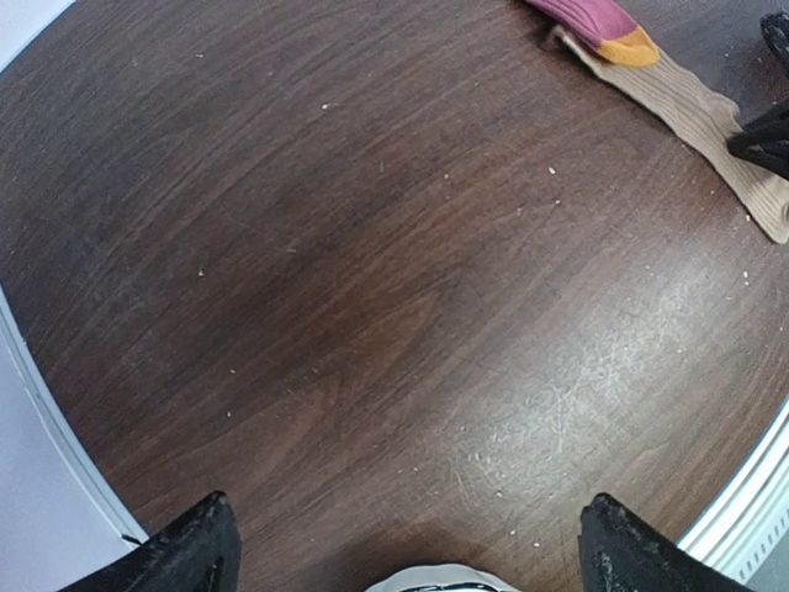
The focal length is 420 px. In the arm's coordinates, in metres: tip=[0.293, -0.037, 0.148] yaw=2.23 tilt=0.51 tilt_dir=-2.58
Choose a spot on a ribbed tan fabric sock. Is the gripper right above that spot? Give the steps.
Ribbed tan fabric sock: pixel (697, 114)
Spot straight below the gripper: (396, 420)
Error right in the image ≈ 0.250 m
Error up in the image ≈ 0.231 m
Image right, in the arm's axes = (cos(yaw), sin(yaw)) = (cos(2.23), sin(2.23)) = (-0.612, 0.790)
Image up, in the arm's axes = (-sin(yaw), cos(yaw)) = (-0.790, -0.612)
Move = error right × image right + error up × image up = 0.250 × (-0.612, 0.790) + 0.231 × (-0.790, -0.612) = (-0.335, 0.056) m
Goal = tip + move = (0.293, -0.037) + (-0.335, 0.056) = (-0.042, 0.019) m
Distance to move = √((-0.335)² + 0.056²) = 0.340 m
Lined up (within 0.02 m)? 0.340 ≥ 0.02, so no
